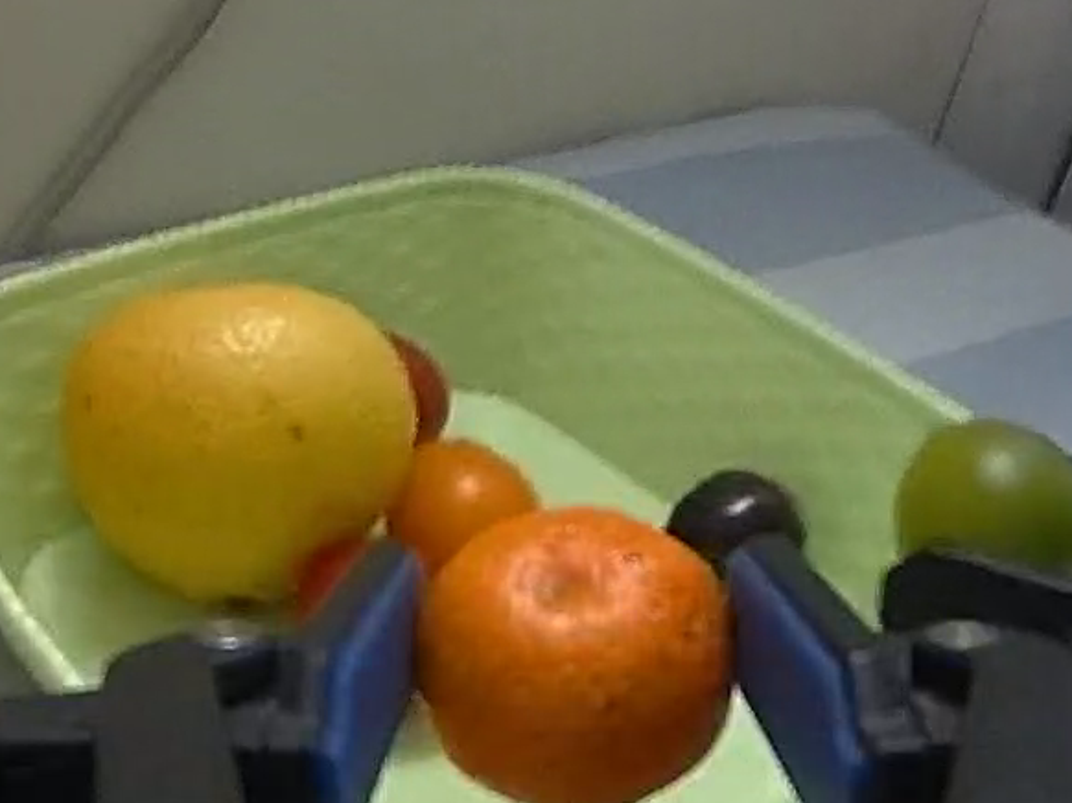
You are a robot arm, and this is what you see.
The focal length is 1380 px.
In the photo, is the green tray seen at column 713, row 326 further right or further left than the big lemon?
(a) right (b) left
a

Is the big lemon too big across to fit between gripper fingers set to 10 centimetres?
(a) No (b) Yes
a

